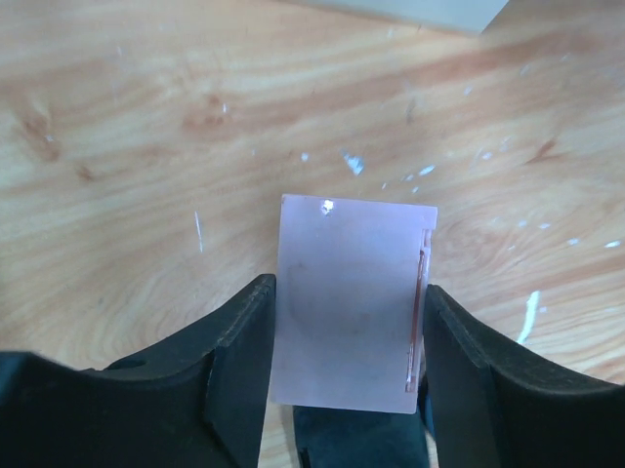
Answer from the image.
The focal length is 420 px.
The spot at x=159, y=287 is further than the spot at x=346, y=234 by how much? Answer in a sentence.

It's 0.096 m deeper.

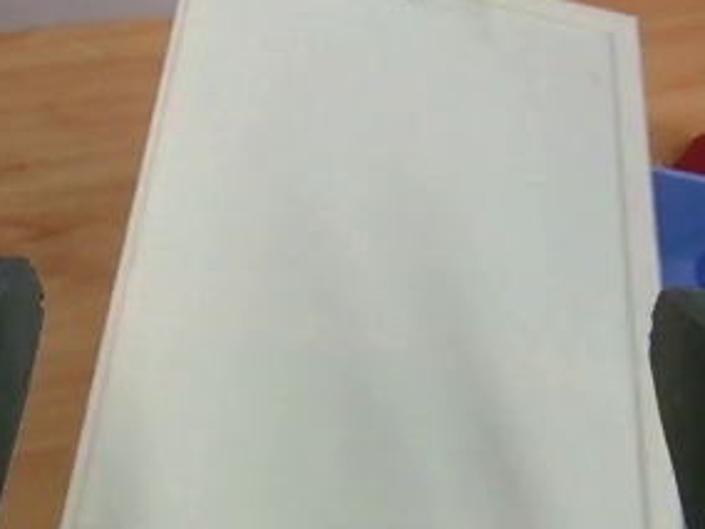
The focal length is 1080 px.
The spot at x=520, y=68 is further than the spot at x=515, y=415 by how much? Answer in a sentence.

It's 0.062 m deeper.

